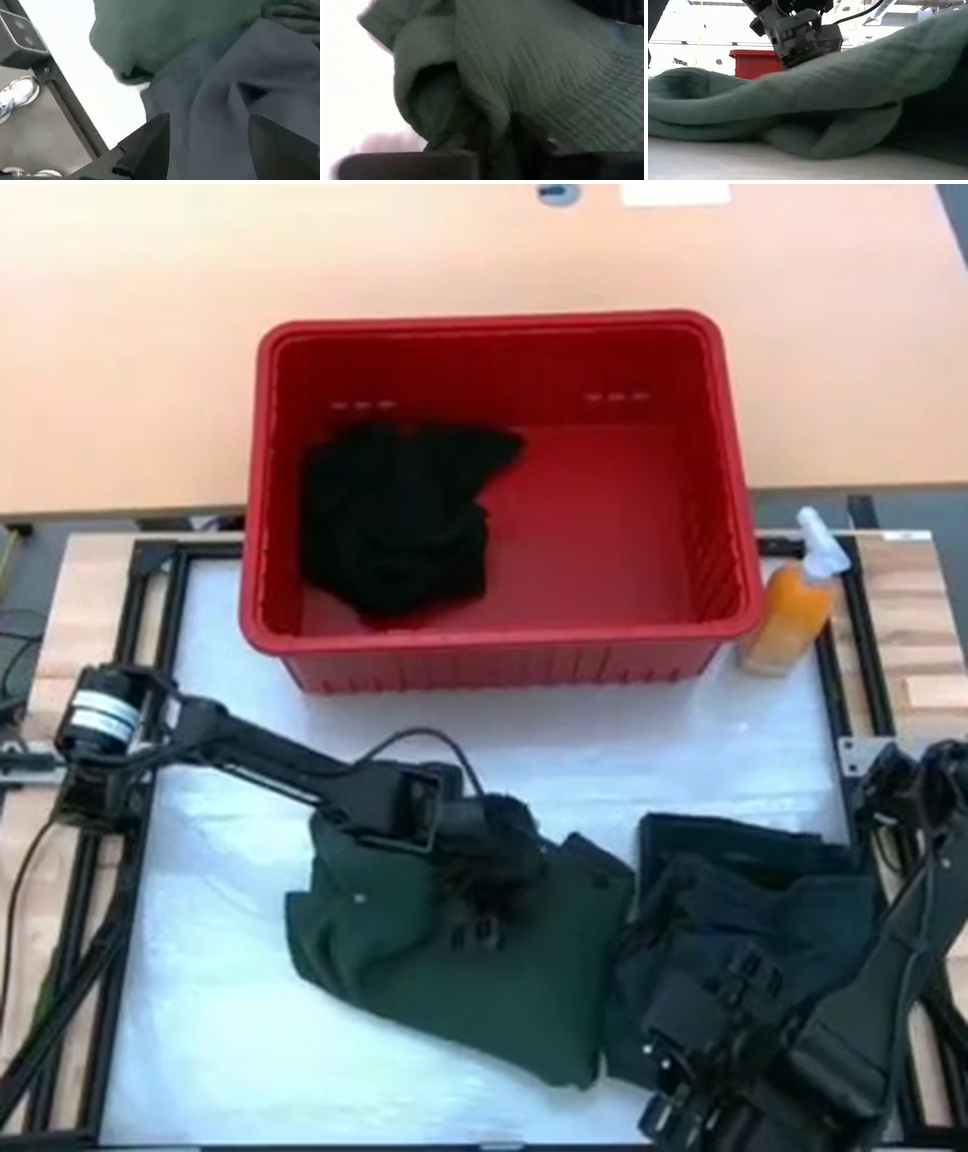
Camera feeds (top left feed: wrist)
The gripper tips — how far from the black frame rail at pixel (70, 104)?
Around 8.5 in.

